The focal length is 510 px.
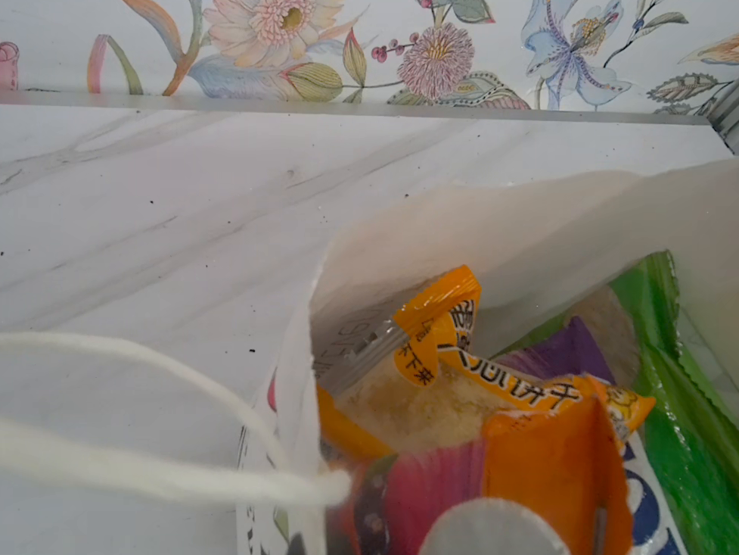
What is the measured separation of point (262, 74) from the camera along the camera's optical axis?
0.533m

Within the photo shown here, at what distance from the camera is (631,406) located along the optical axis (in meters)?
0.169

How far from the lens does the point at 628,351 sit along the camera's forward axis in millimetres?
204

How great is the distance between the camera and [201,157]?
46.2 cm

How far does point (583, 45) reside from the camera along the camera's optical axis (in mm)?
642

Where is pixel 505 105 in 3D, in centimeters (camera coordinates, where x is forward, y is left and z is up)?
(67.5, -17.2, 20.7)

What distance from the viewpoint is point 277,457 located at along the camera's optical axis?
10.4 centimetres

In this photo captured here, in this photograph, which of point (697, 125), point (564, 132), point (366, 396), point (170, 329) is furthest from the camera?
point (697, 125)

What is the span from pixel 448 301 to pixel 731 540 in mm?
126

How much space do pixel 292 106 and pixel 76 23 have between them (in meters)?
0.217

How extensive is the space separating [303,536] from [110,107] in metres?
0.480

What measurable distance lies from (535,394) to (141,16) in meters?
0.467

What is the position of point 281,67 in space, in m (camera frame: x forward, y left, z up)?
(0.533, 0.096, 0.208)

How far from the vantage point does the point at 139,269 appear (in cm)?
38.5

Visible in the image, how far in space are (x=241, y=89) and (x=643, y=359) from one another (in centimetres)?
46.9

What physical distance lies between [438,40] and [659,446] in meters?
0.483

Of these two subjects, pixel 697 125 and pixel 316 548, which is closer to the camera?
pixel 316 548

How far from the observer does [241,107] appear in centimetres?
52.3

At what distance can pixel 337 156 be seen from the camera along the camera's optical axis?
0.512 meters

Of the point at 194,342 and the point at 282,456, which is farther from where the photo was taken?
the point at 194,342

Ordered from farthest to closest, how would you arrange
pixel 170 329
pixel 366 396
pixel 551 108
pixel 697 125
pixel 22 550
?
pixel 697 125 → pixel 551 108 → pixel 170 329 → pixel 22 550 → pixel 366 396

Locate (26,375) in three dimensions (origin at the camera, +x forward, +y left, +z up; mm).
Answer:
(322, 231, -62)

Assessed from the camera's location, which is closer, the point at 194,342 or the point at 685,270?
the point at 685,270
